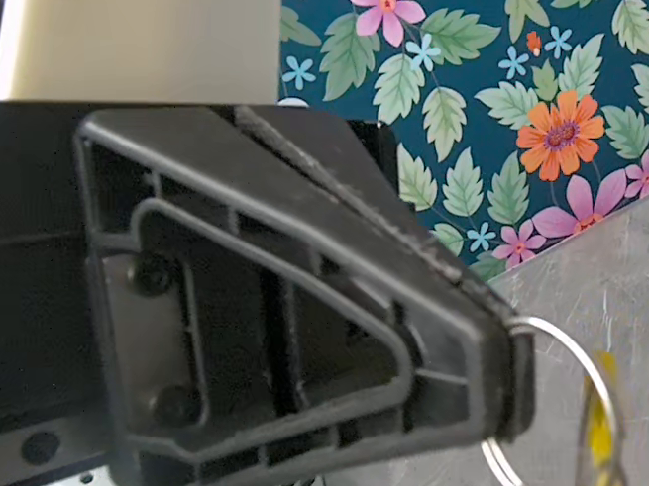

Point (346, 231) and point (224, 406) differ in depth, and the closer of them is point (346, 231).
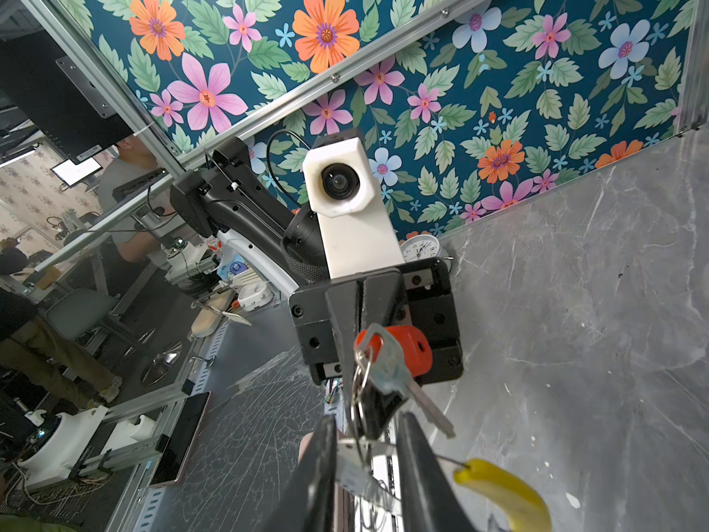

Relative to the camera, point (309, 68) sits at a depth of 56.0 centimeters.
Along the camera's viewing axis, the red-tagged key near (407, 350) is 13.7 centimeters out.
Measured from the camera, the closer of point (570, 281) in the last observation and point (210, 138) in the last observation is point (570, 281) in the last observation.
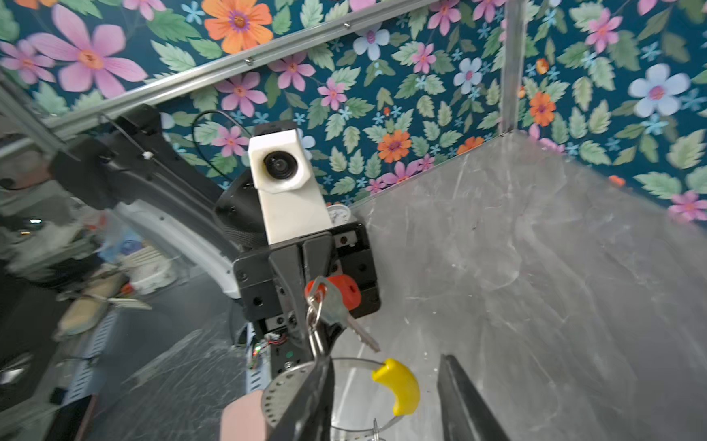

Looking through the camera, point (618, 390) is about 32.8 centimeters away.
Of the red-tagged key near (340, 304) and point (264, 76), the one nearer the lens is the red-tagged key near (340, 304).
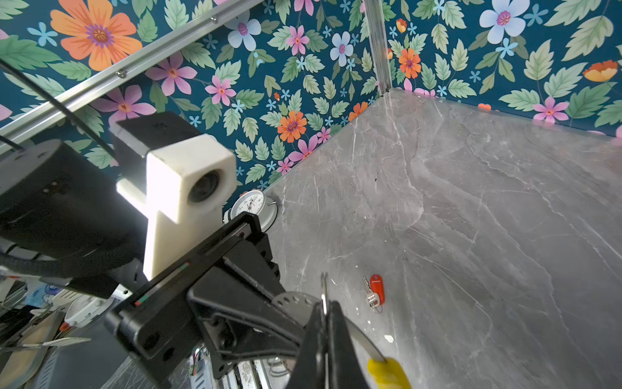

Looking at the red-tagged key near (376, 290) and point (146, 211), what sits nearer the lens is point (146, 211).
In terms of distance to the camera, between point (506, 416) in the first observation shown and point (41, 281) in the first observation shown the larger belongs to point (41, 281) in the first observation shown.
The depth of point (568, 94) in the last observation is 42.9 centimeters.
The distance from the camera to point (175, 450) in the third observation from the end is 62.4 centimeters.
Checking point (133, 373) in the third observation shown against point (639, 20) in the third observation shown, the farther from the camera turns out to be point (133, 373) in the third observation shown.
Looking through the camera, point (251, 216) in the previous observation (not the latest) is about 27.5 centimeters away.
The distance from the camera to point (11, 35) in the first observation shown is 14.4 centimeters.
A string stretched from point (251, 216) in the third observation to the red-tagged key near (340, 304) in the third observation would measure 15.3 centimeters.
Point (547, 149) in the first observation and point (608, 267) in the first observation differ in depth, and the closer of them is point (608, 267) in the first observation.
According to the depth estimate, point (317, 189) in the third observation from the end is 16.0 centimeters from the camera.
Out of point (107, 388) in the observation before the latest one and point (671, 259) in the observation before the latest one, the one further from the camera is point (107, 388) in the observation before the latest one.
